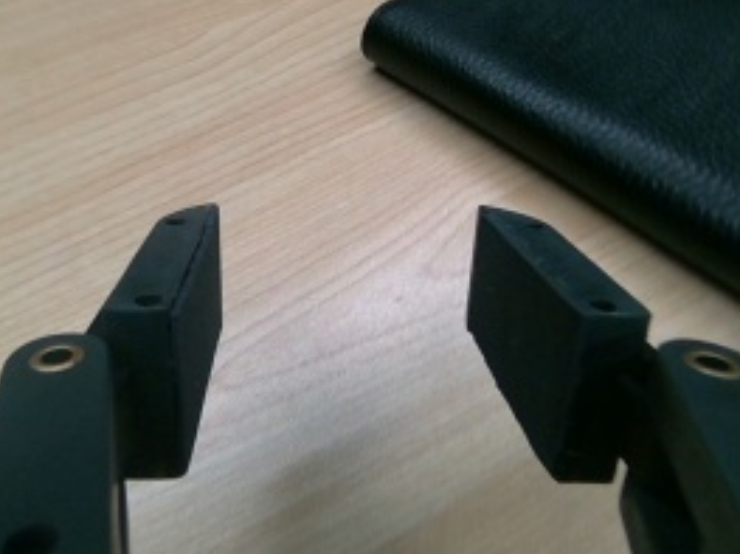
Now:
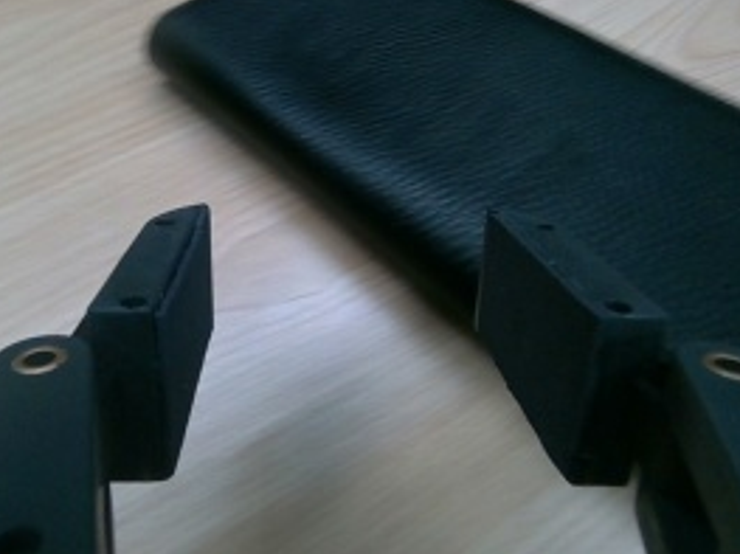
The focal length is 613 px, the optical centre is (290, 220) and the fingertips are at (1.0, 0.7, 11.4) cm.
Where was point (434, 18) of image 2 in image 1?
out of view
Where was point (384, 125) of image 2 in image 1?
[620, 97]
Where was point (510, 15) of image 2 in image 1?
out of view
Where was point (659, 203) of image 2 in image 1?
out of view
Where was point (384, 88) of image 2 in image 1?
[613, 64]
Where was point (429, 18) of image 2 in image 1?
out of view
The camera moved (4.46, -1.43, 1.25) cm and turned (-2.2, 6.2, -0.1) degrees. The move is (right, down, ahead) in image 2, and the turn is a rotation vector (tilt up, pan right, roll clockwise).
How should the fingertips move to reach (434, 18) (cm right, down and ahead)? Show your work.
Same point in image 1: out of view, so can't triangulate
Estimated depth ≈ 17.6 cm
Right of the camera = (x − centre x) × depth ÷ focal length = (434 − 290) × 17.6 ÷ 613 = 4.1 cm
Down from the camera = (y − centre y) × depth ÷ focal length = (18 − 220) × 17.6 ÷ 613 = -5.8 cm
From the fingertips = (right, down, depth) − fingertips = (4.1, -5.8, 17.6) − (1.0, 0.7, 11.4) = (3.1, -6.5, 6.2) cm
Would the fingertips close on that exact spot? no
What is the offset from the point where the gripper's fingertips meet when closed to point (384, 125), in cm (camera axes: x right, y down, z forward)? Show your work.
Same point in image 1: (620, 97)
Lens distortion: small
Corrected for the turn = (620, 97) rotated by (2.2, -6.2, 0.1) degrees = (541, 80)
Parallax in x = 541 − 384 = 157 px
Pixels from centre = 541 − 290 = 251 px
Depth = (focal length × move right − pixels from centre × move ahead) ÷ parallax = (613 × 4.46 − 251 × 1.25) ÷ 157 = (2733.98 − 313.75) ÷ 157 = 2420.23 ÷ 157 = 15.4 cm
Right of the camera = (x − centre x) × depth ÷ focal length = (384 − 290) × 15.4 ÷ 613 = 2.4 cm
Down from the camera = (y − centre y) × depth ÷ focal length = (125 − 220) × 15.4 ÷ 613 = -2.4 cm
From the fingertips = (right, down, depth) − fingertips = (2.4, -2.4, 15.4) − (1.0, 0.7, 11.4) = (1.4, -3.1, 4.0) cm
Would the fingertips close on that exact spot? no
